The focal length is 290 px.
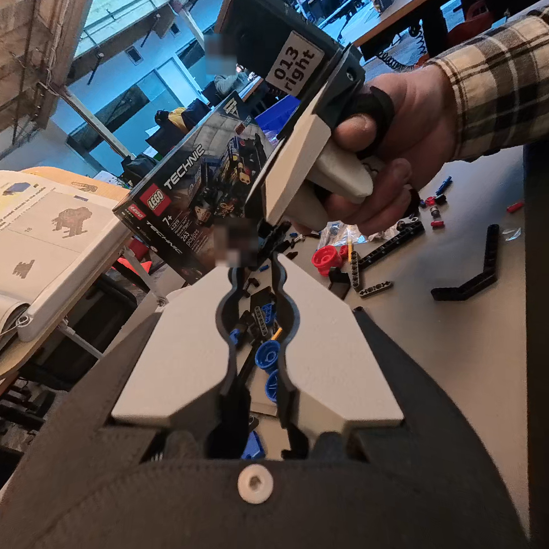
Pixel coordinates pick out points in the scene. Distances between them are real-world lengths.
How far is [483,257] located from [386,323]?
0.296ft

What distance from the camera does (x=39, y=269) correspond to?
1.124 ft

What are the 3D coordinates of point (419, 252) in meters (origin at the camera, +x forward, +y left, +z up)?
(0.280, -0.136, 0.019)

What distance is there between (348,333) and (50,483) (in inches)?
3.02

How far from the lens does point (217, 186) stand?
41.2cm

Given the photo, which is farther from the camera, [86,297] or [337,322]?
[86,297]

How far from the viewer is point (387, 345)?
0.273ft

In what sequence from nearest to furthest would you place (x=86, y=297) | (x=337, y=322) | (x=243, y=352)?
1. (x=337, y=322)
2. (x=243, y=352)
3. (x=86, y=297)

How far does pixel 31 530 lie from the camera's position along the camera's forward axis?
0.141ft

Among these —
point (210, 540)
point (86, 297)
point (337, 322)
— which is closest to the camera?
point (210, 540)

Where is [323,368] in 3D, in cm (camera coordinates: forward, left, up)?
(7.5, -1.3, -2.5)

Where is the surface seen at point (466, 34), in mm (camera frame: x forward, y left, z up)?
(1558, -960, 1201)

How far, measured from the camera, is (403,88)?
0.662 feet

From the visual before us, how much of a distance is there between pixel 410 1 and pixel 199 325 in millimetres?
1755

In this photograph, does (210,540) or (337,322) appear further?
(337,322)

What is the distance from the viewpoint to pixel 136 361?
7.4cm

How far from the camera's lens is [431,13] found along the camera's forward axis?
51.99 inches

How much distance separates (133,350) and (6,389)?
178.5cm

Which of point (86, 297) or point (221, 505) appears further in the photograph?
point (86, 297)

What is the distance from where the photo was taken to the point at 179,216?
365mm

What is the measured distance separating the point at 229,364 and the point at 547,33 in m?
0.30

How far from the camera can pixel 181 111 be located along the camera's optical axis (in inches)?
144.66
